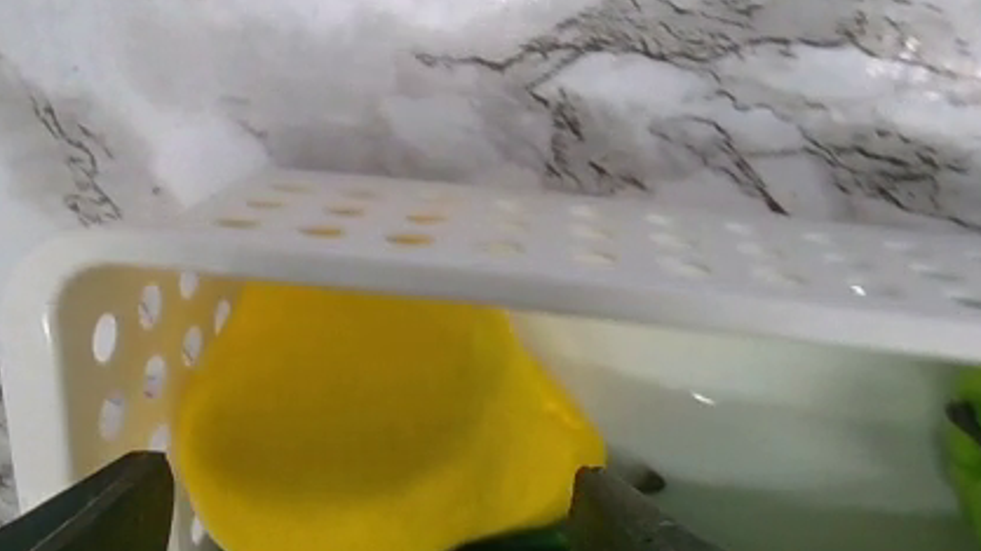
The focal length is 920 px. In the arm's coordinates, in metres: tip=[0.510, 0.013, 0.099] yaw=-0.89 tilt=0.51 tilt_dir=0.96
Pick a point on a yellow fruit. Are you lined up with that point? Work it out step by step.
Yellow fruit: pixel (362, 432)
Spot straight below the gripper: (388, 426)
Gap right in the image ≈ -0.005 m
Gap up in the image ≈ -0.001 m
Image right, in the arm's axes = (cos(yaw), sin(yaw)) = (cos(-0.89), sin(-0.89)) = (0.629, -0.777)
Image up, in the arm's axes = (-sin(yaw), cos(yaw)) = (0.777, 0.629)
Move = gap right × image right + gap up × image up = -0.005 × (0.629, -0.777) + (-0.001) × (0.777, 0.629) = (-0.004, 0.003) m
Goal = tip + move = (0.510, 0.013) + (-0.004, 0.003) = (0.506, 0.016) m
Distance to move = √((-0.004)² + 0.003²) = 0.005 m
Lined up (within 0.02 m)? 0.005 < 0.02, so yes
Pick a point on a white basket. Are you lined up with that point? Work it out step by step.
White basket: pixel (111, 313)
Spot straight below the gripper: (388, 426)
Gap right in the image ≈ -0.042 m
Gap up in the image ≈ 0.026 m
Image right, in the arm's axes = (cos(yaw), sin(yaw)) = (cos(-0.89), sin(-0.89)) = (0.629, -0.777)
Image up, in the arm's axes = (-sin(yaw), cos(yaw)) = (0.777, 0.629)
Move = gap right × image right + gap up × image up = -0.042 × (0.629, -0.777) + 0.026 × (0.777, 0.629) = (-0.006, 0.049) m
Goal = tip + move = (0.510, 0.013) + (-0.006, 0.049) = (0.504, 0.062) m
Distance to move = √((-0.006)² + 0.049²) = 0.049 m
Lined up (within 0.02 m)? 0.049 ≥ 0.02, so no
